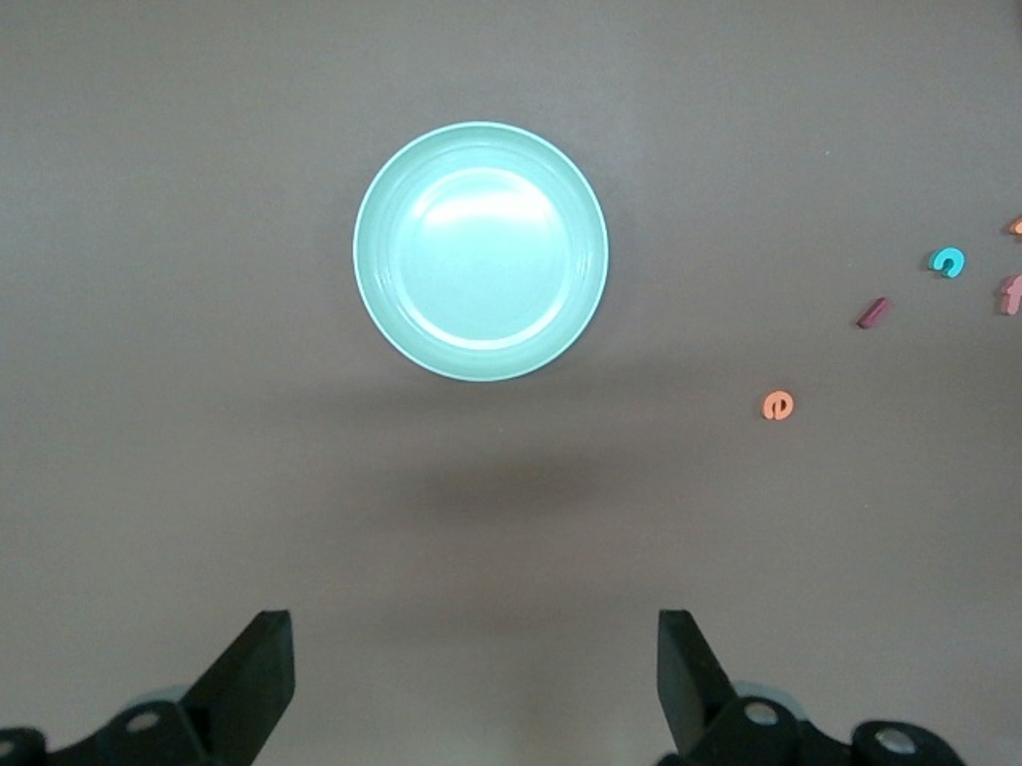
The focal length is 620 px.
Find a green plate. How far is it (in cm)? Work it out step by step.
Location: (481, 230)
Endpoints: (480, 123), (480, 380)
Size in the image = 380 − 123 = 257 px
True size ≈ 19.6 cm
Distance from the camera = focal length × true size ÷ size in the image = 620 × 19.6 ÷ 257 = 47.3 cm
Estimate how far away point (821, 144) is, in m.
0.49
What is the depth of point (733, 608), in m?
0.57
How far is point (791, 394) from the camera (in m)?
0.53
